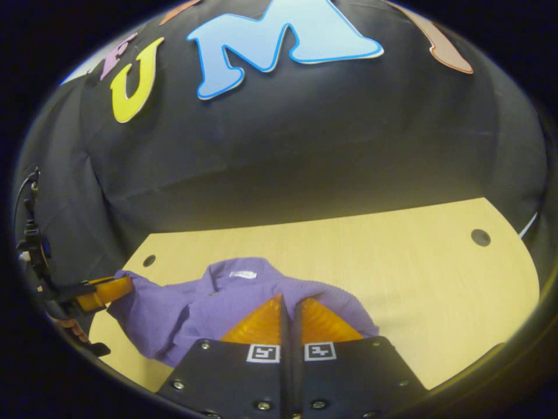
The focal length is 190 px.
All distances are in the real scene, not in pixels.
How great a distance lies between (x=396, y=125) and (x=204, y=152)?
0.379 m

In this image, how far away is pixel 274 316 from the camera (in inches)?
4.02

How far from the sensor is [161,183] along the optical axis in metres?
0.451

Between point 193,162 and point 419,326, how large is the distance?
1.760ft

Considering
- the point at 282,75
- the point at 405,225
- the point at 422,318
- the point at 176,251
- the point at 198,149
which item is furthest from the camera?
the point at 176,251

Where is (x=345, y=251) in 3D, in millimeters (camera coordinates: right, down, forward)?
(117, 84, 304)

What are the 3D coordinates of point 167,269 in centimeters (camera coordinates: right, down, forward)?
(-28.2, 16.5, 38.2)

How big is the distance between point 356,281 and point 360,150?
0.820ft

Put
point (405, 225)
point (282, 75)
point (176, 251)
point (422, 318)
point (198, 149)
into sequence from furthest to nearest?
point (176, 251) > point (198, 149) > point (405, 225) > point (282, 75) > point (422, 318)

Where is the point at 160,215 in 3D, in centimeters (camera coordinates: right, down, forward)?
(-39.7, 1.8, 53.0)

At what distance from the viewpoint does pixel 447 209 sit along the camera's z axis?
11.59 inches

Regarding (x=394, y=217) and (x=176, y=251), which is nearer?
(x=394, y=217)

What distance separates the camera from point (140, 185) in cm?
48.6

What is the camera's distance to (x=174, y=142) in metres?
0.363

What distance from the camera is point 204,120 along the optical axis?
0.319 meters

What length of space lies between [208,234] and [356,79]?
51.1cm

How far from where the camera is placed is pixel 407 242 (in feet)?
0.894

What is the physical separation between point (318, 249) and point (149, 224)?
1.989 ft

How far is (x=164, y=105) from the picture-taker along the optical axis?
31.2 cm

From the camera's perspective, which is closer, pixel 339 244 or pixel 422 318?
pixel 422 318

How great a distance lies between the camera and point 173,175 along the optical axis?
0.420 metres

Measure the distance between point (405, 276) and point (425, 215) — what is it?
181 mm

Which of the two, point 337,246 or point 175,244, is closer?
point 337,246
